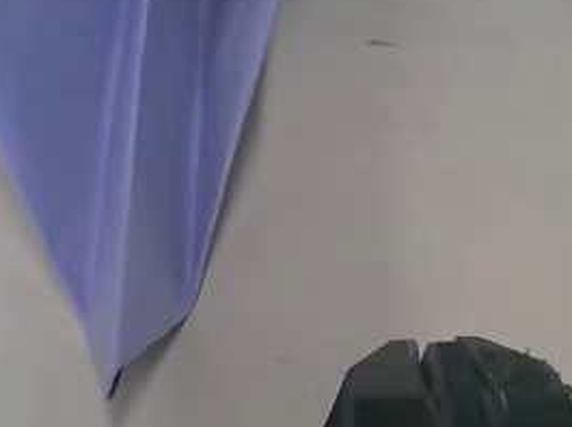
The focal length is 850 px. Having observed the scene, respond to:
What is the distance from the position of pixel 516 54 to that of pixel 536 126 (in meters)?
0.024

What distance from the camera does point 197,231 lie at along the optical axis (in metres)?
0.174

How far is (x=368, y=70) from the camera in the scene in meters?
0.206

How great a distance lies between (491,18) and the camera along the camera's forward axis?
0.215 metres

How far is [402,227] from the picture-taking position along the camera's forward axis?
0.178m

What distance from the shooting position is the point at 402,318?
0.540 feet

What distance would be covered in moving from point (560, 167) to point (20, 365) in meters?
0.120

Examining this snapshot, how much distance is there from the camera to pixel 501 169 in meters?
0.184

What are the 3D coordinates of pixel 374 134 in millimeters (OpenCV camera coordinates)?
(20, -18, 194)

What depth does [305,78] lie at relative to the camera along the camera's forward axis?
0.673 ft

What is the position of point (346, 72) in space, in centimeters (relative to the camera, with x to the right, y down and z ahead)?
(1.5, -3.3, 20.6)

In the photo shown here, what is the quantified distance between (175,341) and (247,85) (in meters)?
0.059

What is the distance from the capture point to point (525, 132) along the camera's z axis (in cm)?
19.1

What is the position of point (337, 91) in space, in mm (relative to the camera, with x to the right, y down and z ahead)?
(13, -28, 202)

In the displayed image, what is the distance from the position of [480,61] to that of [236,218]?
0.072 m

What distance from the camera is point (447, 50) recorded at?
0.209 meters
